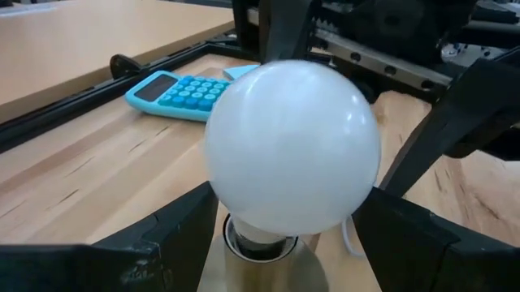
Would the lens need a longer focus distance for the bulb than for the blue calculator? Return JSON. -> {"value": "no"}
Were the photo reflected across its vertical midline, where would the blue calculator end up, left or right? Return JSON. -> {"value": "right"}
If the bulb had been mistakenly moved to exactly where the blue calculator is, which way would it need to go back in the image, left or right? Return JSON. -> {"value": "right"}
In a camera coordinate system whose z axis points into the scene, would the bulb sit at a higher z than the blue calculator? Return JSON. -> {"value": "no"}
